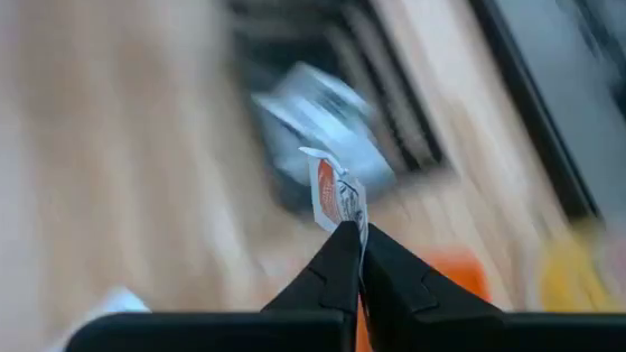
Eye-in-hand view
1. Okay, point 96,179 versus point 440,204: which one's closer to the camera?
Measured from the camera, the closer of point 96,179 and point 440,204 is point 96,179.
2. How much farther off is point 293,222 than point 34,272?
From the viewpoint, point 293,222 is farther than point 34,272 by approximately 60 mm.
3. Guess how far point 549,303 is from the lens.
Seen from the camera, point 549,303 lies at a depth of 250 mm.
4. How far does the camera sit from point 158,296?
Point 158,296 appears at a camera distance of 195 mm.
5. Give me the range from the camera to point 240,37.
The depth of point 240,37 is 267 mm.
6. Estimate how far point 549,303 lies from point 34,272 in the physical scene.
The actual distance between point 34,272 and point 549,303 is close to 312 mm.
